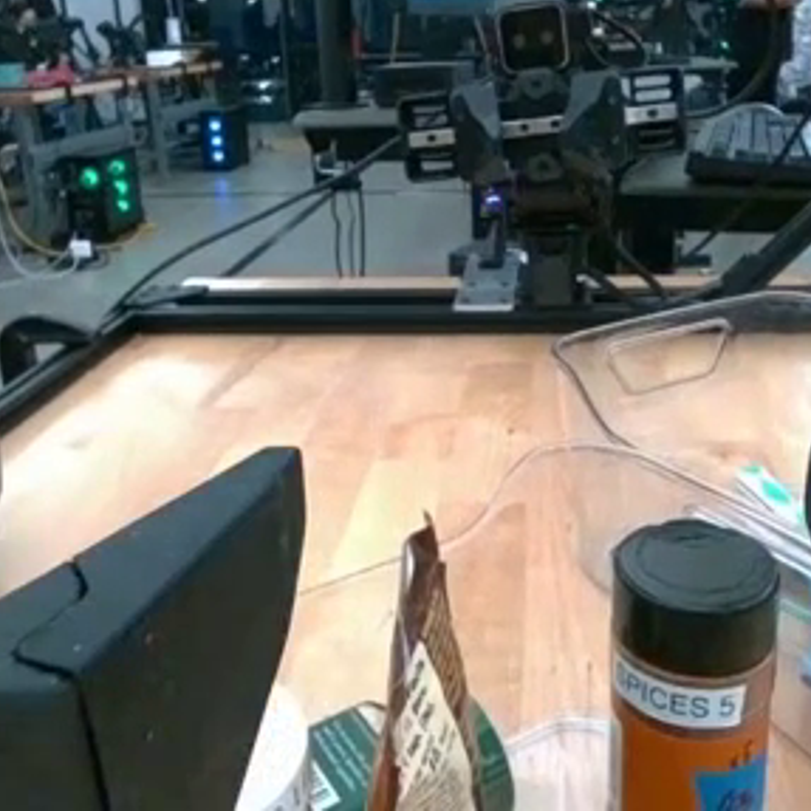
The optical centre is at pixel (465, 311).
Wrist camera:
pos of the dark jar lid relative to cam, x right, y down, z forward, in cm
Answer: (6.2, 7.0, 24.8)
